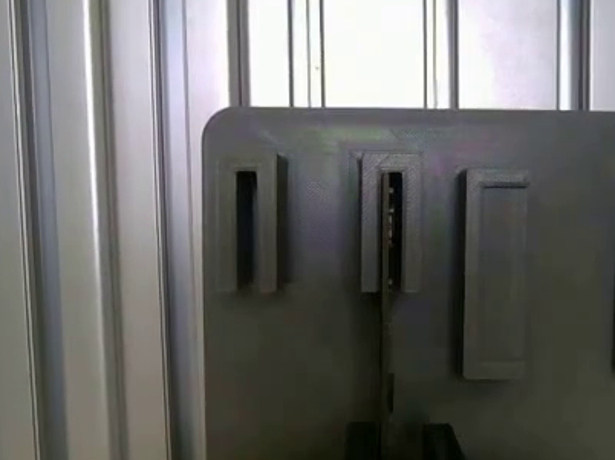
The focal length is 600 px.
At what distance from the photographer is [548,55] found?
175 mm

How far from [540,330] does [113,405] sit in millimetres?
130

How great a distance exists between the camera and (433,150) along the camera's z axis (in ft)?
0.557

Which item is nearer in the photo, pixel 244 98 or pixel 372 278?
pixel 372 278

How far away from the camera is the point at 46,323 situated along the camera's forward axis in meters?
0.189

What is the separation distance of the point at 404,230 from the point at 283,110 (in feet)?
0.172

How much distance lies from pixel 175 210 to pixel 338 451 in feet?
0.284

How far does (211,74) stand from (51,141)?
2.04 inches

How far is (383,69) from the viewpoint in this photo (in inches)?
7.01

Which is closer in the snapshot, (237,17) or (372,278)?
(372,278)

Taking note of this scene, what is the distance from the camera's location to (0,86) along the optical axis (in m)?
0.185

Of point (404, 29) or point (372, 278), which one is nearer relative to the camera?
point (372, 278)

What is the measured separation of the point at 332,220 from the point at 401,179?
0.031m

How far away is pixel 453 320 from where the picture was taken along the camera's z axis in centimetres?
17.0

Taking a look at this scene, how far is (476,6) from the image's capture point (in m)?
0.176

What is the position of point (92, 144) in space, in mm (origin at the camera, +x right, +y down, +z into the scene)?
(-63, -25, 183)

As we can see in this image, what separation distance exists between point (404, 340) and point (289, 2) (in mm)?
105

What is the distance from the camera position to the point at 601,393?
0.552 feet

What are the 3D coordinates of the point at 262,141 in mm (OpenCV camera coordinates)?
(-12, -25, 173)

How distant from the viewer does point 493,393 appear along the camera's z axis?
170 millimetres

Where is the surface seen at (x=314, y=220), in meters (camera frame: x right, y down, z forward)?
(0.002, -0.002, 0.172)
